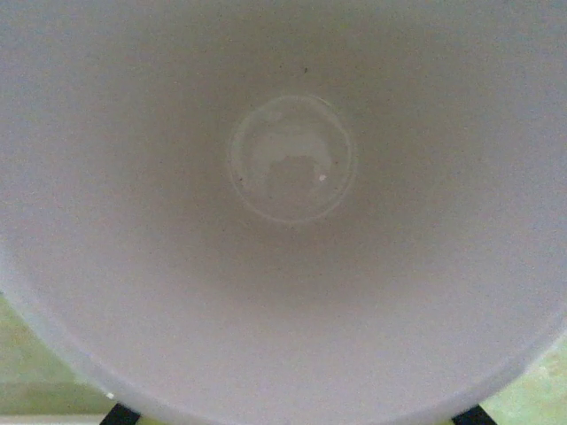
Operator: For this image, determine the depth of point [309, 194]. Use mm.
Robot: 183 mm
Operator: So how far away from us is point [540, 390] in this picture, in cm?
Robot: 20.6 cm
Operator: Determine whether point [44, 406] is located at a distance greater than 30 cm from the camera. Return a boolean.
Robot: false
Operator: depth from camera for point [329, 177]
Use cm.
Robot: 18.1 cm
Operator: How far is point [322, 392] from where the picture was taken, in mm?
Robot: 61 mm
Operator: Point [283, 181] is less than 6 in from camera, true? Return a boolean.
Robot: false
